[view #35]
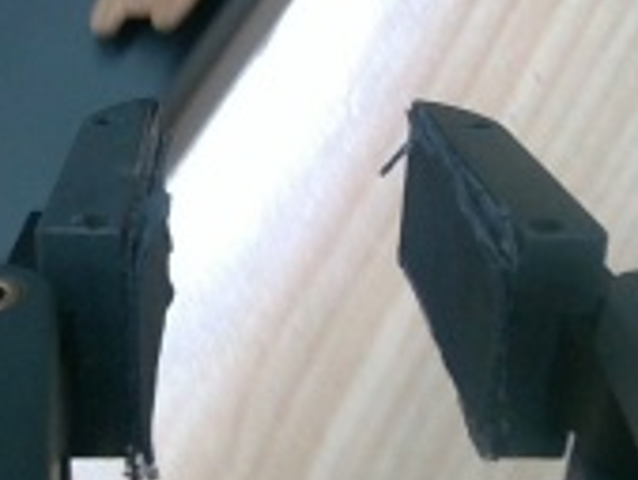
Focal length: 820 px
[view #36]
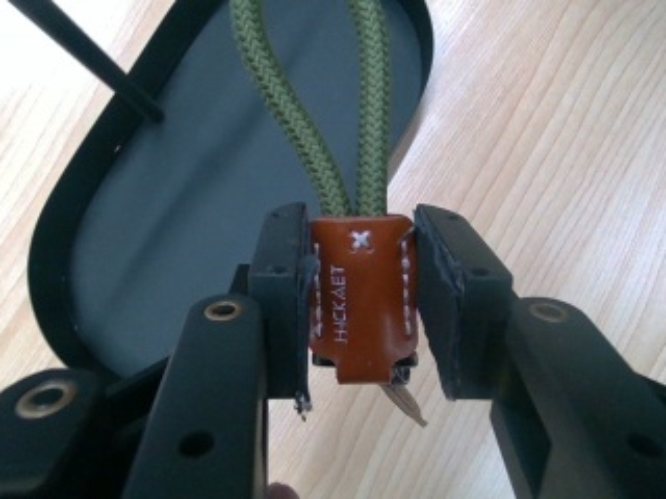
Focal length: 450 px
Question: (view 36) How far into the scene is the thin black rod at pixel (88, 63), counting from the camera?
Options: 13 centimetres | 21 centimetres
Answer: 21 centimetres

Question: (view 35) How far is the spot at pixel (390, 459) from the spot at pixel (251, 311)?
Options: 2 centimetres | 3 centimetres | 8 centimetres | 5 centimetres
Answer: 5 centimetres

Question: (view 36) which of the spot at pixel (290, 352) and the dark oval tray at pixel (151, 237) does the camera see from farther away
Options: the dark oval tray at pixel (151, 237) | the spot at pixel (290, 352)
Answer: the dark oval tray at pixel (151, 237)

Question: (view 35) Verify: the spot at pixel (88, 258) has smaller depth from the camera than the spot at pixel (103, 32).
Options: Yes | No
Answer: Yes

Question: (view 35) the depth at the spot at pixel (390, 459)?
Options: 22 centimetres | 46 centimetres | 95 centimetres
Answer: 22 centimetres

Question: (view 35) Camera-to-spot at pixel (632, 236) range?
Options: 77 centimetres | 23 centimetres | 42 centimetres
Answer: 23 centimetres

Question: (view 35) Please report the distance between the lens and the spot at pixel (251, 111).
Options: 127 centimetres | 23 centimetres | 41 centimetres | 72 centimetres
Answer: 23 centimetres

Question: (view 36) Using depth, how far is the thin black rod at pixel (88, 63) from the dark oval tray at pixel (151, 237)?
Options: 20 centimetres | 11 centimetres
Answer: 11 centimetres

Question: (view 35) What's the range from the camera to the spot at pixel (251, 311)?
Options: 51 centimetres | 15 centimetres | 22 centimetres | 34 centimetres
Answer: 22 centimetres

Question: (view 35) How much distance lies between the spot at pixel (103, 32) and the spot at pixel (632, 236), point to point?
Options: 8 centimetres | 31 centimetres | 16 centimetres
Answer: 16 centimetres

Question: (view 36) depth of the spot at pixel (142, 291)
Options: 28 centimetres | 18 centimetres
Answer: 28 centimetres

